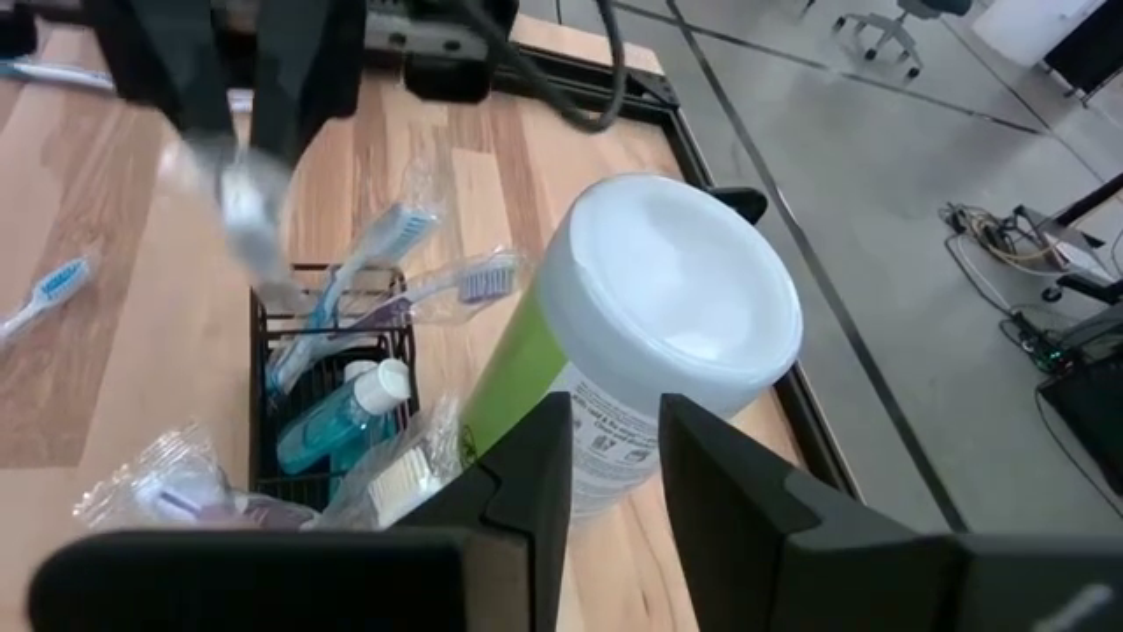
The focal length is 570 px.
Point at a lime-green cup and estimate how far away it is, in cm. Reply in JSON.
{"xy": [658, 334], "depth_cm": 19.3}
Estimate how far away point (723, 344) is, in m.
0.202
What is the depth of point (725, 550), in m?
0.072
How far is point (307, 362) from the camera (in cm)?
29.9
